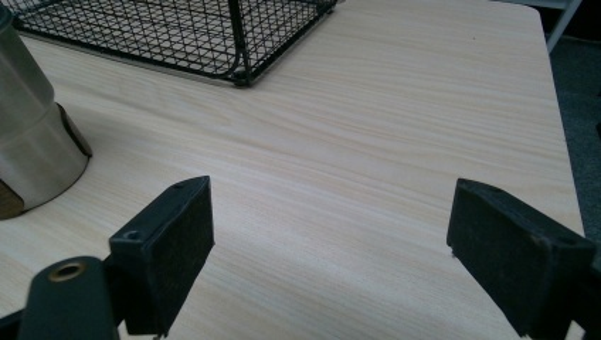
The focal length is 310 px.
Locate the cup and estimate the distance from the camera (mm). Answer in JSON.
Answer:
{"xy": [31, 142], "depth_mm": 152}

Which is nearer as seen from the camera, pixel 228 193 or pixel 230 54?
pixel 228 193

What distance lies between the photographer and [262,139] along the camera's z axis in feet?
0.680

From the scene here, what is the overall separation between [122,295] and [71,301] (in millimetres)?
14

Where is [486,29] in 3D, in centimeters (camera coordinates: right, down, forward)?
(20.5, -15.5, 33.5)

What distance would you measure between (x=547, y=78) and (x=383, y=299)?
25.8 centimetres

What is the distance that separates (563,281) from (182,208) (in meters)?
0.083

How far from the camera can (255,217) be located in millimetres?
164

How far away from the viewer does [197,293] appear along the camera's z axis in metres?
0.136

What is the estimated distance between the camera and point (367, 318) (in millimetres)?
129

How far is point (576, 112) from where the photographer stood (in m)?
1.361

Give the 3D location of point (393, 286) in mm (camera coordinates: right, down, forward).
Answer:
(42, 53, 138)

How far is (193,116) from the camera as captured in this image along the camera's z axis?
8.88 inches

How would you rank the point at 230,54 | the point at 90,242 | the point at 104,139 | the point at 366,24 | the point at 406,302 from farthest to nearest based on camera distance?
the point at 366,24 → the point at 230,54 → the point at 104,139 → the point at 90,242 → the point at 406,302

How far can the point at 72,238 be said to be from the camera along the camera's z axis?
0.155m

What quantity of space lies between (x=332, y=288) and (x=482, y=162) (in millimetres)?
128

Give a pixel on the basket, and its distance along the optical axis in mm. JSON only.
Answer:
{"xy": [176, 29], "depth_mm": 333}

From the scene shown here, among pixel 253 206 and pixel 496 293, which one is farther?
pixel 253 206

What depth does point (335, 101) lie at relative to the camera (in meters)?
0.239
